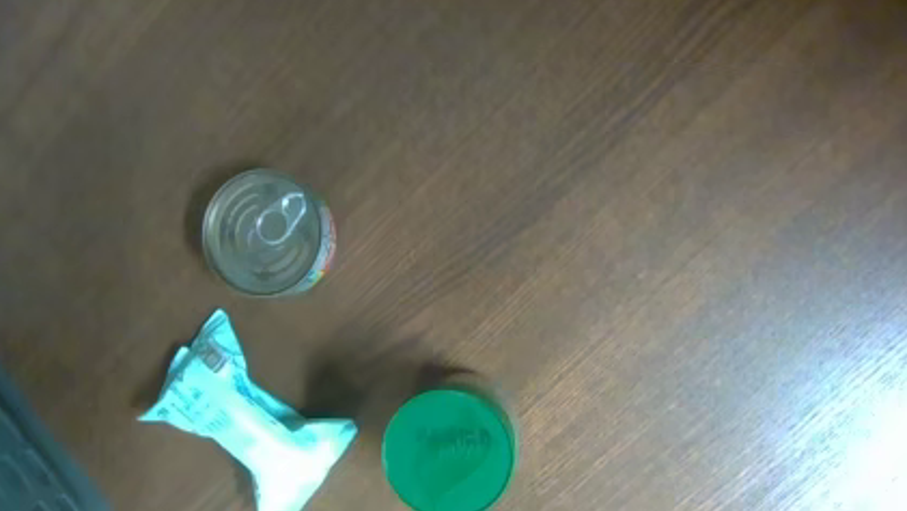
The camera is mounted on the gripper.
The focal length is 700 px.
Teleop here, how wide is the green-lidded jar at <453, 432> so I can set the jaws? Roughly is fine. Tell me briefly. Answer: Approximately 7 cm.
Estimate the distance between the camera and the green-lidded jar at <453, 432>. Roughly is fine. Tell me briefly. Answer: 35 cm or so.
